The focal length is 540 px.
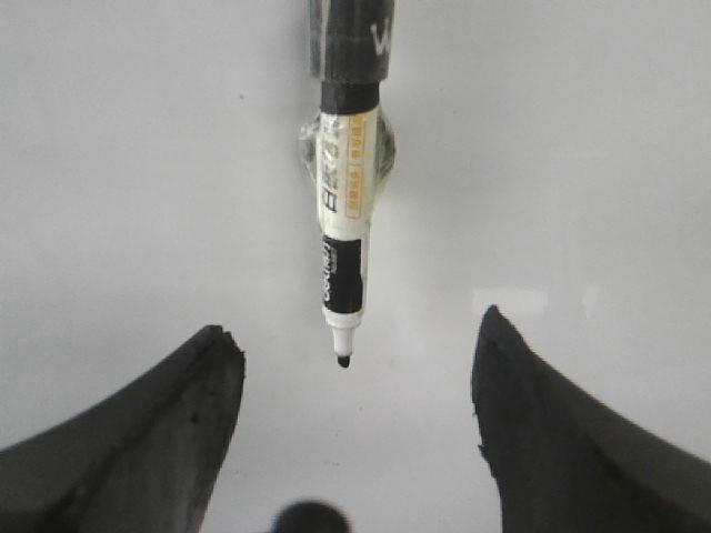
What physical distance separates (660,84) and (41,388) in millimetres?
258

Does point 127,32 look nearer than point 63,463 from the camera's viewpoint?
No

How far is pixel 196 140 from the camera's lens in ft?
0.564

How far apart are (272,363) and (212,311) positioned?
3.5 centimetres

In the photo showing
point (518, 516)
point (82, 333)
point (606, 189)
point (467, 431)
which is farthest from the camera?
point (467, 431)

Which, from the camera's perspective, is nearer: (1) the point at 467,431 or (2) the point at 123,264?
(2) the point at 123,264

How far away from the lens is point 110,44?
0.155 metres

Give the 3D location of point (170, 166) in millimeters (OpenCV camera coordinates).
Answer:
(-60, -25, 177)

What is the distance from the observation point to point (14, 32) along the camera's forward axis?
15.3 cm

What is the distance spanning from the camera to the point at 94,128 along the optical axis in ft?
0.555

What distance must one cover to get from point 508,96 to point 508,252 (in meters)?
0.058

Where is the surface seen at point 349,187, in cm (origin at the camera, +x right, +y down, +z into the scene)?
(-0.2, -1.5, 14.7)

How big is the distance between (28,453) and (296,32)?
0.123 meters

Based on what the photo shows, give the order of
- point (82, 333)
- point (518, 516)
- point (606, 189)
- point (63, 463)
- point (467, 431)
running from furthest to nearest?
point (467, 431)
point (82, 333)
point (606, 189)
point (518, 516)
point (63, 463)

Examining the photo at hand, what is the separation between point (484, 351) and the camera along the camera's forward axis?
116mm

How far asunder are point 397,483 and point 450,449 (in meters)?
0.036

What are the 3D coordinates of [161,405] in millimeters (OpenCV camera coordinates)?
(-29, 25, 83)

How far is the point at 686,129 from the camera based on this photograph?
172 millimetres

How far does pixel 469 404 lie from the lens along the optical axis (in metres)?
0.241

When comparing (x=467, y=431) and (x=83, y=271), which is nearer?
(x=83, y=271)

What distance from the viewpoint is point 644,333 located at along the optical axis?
220 mm

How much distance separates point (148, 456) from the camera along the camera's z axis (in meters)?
0.077

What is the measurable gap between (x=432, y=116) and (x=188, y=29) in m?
0.075
